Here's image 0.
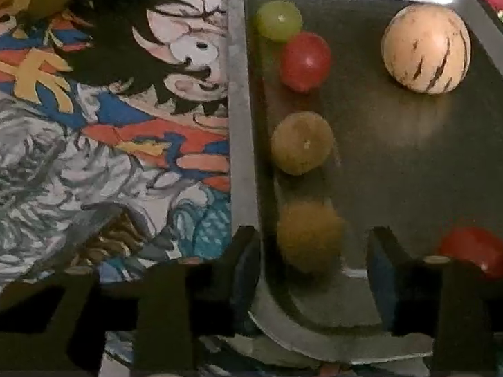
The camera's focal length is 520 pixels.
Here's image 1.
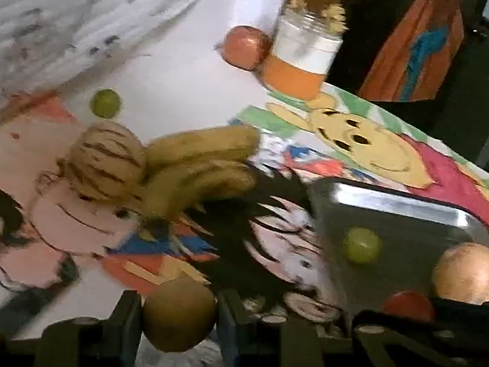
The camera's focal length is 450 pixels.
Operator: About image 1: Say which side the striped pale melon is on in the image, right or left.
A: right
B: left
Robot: B
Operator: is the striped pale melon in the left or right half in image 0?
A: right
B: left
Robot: A
